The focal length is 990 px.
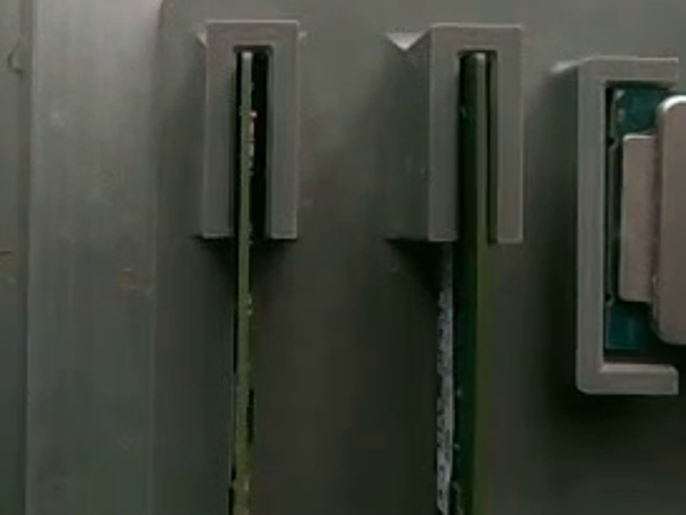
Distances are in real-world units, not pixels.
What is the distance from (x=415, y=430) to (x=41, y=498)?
0.07 meters

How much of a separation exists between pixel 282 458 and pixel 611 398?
6.1 cm

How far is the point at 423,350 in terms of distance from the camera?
0.610ft

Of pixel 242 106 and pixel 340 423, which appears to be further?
pixel 340 423

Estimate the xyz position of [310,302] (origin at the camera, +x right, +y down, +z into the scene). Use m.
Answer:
(-0.006, 0.008, 0.183)

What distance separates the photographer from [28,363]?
181 millimetres

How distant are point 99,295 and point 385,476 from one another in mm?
62

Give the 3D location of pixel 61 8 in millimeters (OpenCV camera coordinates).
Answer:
(-53, -47, 180)

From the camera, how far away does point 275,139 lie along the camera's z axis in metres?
0.16

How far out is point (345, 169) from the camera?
18.3cm

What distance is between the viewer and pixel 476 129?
0.16 meters

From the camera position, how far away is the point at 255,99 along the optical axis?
0.16 meters

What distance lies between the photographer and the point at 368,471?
18.5cm

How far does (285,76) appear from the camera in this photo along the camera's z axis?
0.16 m

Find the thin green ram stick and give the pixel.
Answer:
(245, 315)

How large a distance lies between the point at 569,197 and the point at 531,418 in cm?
4.1

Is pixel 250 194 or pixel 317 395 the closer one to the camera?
pixel 250 194

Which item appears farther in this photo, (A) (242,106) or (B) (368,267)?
(B) (368,267)
